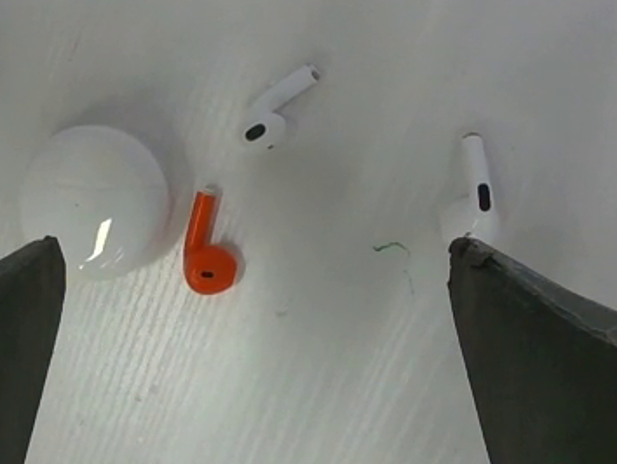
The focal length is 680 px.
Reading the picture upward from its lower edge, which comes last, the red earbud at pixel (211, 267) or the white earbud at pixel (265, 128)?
the white earbud
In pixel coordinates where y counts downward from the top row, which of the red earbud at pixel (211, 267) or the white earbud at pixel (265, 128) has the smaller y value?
the white earbud
